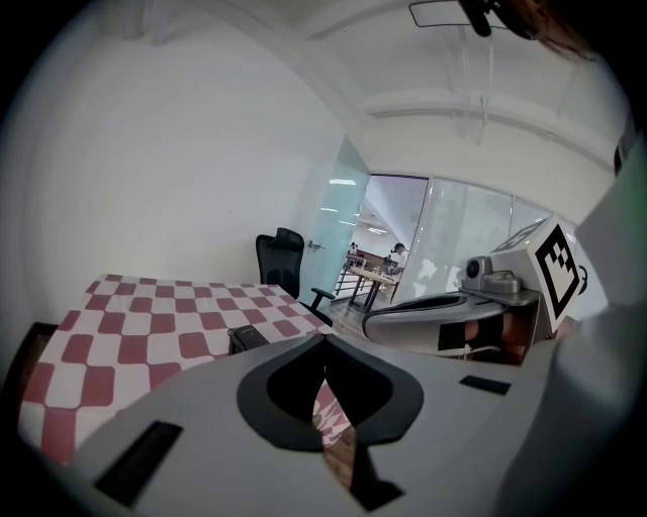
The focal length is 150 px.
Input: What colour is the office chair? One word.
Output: Black
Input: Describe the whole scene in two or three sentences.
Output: A fisheye camera looks out over a gripper with dark fingertips in a white-walled room. A table with a red and white checkered cloth is on the left, with an office chair behind it. On the right is another gripper-like device with a black and white square marker, and an open doorway leads to a space with desks and people.
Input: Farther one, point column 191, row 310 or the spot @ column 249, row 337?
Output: Point column 191, row 310.
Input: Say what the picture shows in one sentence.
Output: A wide-angle gripper view of a white-walled room with a checkered cloth on a table, an office chair and an open glass door.
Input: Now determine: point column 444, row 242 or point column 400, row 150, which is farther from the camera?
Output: Point column 400, row 150.
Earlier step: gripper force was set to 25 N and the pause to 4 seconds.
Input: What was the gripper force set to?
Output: 25 N
